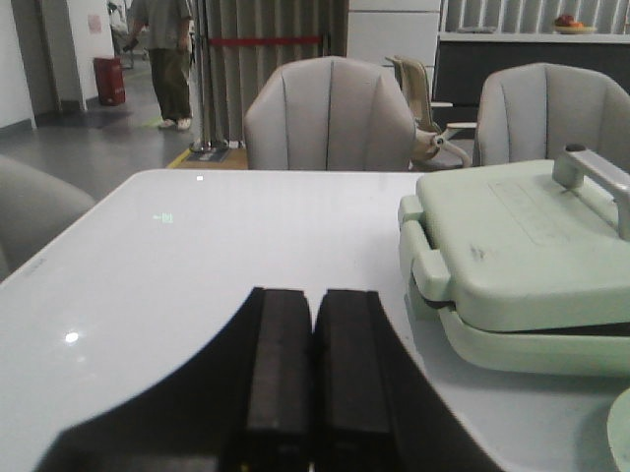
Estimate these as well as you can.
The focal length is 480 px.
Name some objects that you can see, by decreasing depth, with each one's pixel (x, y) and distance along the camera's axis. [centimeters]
- beige office chair: [332, 112], 144.7 cm
- gray chair: [529, 112], 131.6 cm
- gray chair: [35, 206], 69.9 cm
- light green suitcase: [524, 266], 35.9 cm

